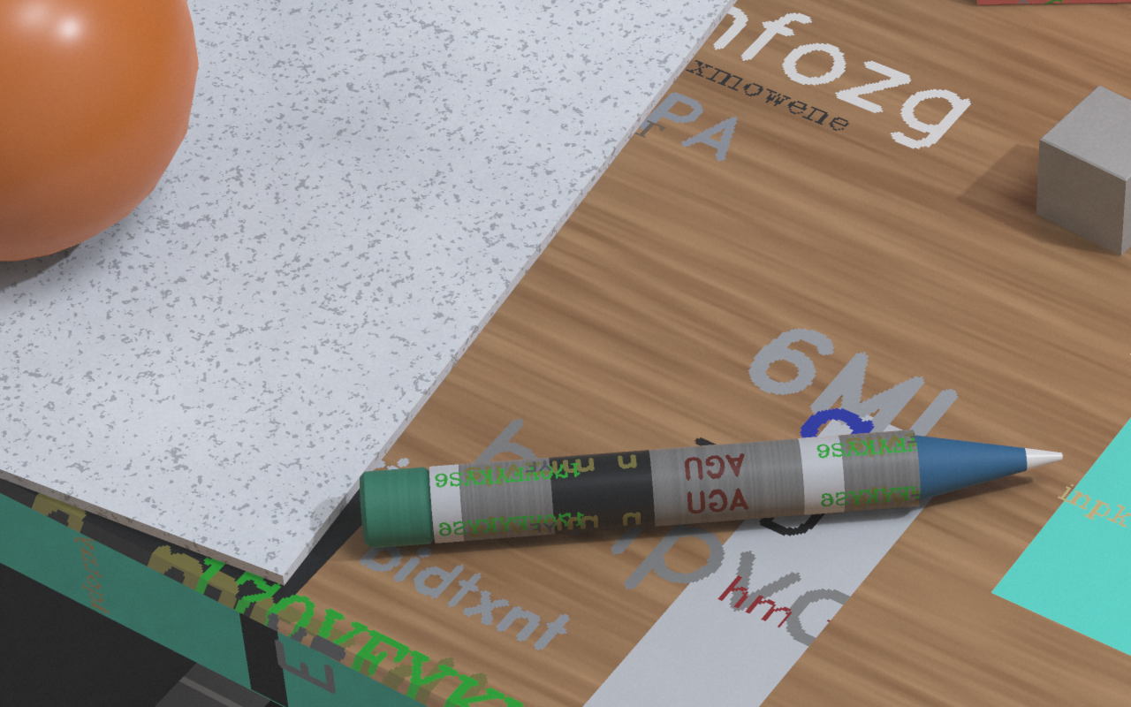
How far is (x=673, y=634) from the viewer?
77.7cm

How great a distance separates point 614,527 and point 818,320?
0.245 feet

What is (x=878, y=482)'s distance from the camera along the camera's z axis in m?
0.79

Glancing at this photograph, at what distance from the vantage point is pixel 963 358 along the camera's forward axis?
32.56 inches

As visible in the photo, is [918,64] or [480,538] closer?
[480,538]

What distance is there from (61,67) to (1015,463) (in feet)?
0.67

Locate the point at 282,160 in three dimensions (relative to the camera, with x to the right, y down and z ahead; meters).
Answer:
(-0.061, -0.042, 0.877)

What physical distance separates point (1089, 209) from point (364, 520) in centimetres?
17.1

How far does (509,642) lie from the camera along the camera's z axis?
0.78 m

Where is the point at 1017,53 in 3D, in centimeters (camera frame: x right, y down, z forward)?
(10.0, -6.6, 89.4)

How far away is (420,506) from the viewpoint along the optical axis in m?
0.79

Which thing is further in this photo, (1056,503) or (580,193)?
(580,193)

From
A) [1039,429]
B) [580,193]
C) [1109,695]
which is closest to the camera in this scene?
[1109,695]

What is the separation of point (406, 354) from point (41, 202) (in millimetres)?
81

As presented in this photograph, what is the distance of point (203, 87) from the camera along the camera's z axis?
2.937 feet

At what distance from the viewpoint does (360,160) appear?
87.5cm

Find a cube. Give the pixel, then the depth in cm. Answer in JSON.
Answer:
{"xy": [1089, 171], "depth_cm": 83.7}

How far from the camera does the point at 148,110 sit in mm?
822
